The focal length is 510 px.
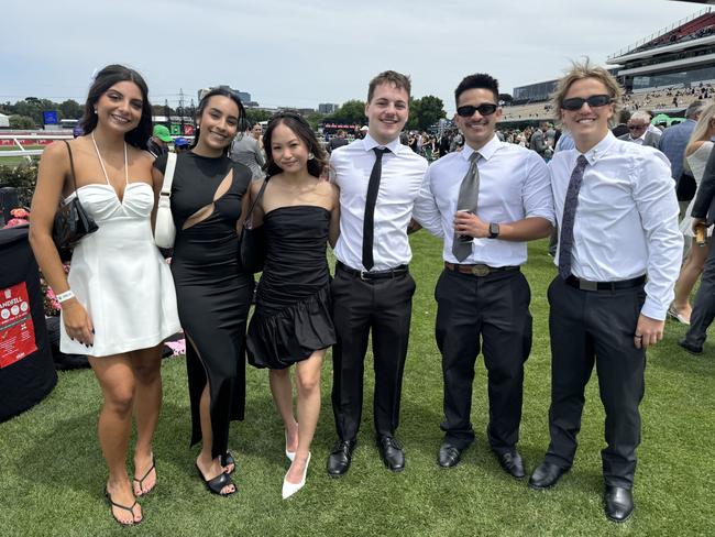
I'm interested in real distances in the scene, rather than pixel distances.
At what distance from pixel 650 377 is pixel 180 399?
12.8ft

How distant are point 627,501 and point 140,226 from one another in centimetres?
295

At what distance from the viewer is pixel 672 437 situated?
11.4 feet

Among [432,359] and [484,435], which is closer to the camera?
[484,435]

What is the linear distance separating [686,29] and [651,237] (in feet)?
320

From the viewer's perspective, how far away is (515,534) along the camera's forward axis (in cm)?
261

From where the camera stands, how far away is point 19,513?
8.98ft

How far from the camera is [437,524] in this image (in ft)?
8.84

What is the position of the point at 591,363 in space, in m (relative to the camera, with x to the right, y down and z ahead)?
(1.33, 0.54, 2.92)

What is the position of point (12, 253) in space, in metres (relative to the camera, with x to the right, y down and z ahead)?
(-2.32, -0.10, 3.44)

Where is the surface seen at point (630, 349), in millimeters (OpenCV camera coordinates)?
(1394, 412, 2607)

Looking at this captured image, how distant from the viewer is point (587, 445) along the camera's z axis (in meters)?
3.38

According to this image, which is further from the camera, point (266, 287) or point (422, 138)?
point (422, 138)

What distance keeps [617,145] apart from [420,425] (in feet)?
7.35

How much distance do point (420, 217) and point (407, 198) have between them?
25 centimetres

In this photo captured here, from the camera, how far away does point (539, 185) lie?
2.81 m

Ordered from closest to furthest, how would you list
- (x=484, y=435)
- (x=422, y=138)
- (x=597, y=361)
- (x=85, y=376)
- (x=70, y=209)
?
(x=70, y=209), (x=597, y=361), (x=484, y=435), (x=85, y=376), (x=422, y=138)

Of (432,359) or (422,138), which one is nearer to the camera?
(432,359)

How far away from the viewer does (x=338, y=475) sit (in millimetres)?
3090

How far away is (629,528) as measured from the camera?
2.65m

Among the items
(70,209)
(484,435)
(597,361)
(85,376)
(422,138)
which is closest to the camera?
(70,209)

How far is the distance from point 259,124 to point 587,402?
28.7 ft

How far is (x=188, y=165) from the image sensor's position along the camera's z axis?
268 cm
